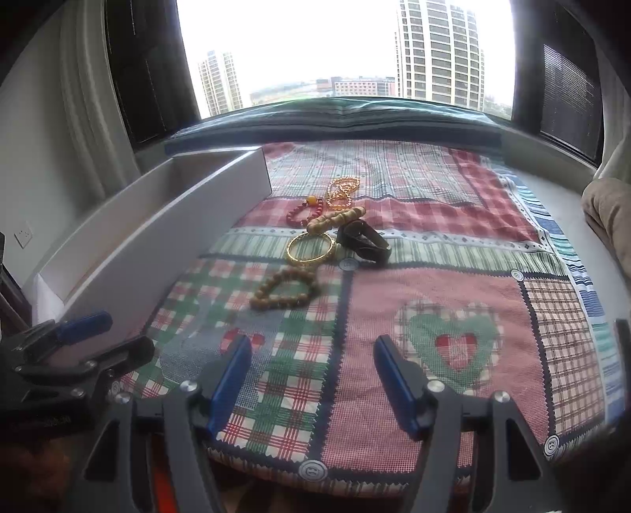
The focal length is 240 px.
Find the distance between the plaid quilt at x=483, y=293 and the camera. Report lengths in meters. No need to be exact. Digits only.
0.24

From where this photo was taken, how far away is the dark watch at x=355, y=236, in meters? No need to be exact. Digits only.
0.31

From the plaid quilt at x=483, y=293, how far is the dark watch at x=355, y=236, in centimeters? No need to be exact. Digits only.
18

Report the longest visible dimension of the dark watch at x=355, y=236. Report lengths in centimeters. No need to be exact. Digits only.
7

